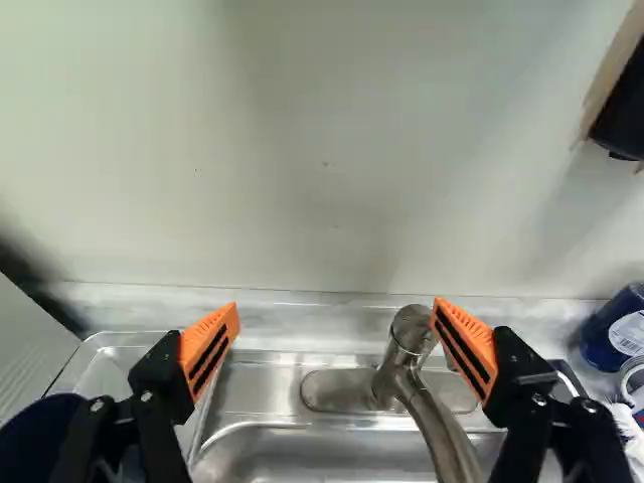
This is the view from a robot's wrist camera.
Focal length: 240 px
Work out how far the plain light wall at (322, 151) is from the camera's viewpoint.
A: 787 mm
B: 235 mm
C: 430 mm
B: 235 mm
Work out how far the faucet at (411, 347) is from the camera's viewpoint.
A: 242 mm
B: 157 mm
C: 373 mm
A: 242 mm
Work out how far point (143, 198) is from the camera's viewpoint.
A: 276 mm
B: 480 mm
C: 836 mm
D: 1453 mm
A: 276 mm
Work out how far point (194, 37) is from the camera's viewpoint.
A: 297 mm
B: 180 mm
C: 109 mm
D: 66 mm
B: 180 mm
Work out how far point (490, 88) is from the camera's viewpoint.
A: 197 mm
B: 89 mm
C: 59 mm
D: 132 mm
A: 197 mm
Work out how far point (533, 216) is from the camera's viewpoint.
A: 1019 mm
B: 429 mm
C: 278 mm
D: 661 mm
C: 278 mm
camera to point (237, 14) distance pls
A: 170 mm
B: 71 mm
C: 110 mm
A: 170 mm
Estimate how far from the lens point (515, 116) is.
A: 210 mm
B: 138 mm
C: 91 mm
D: 320 mm
A: 210 mm
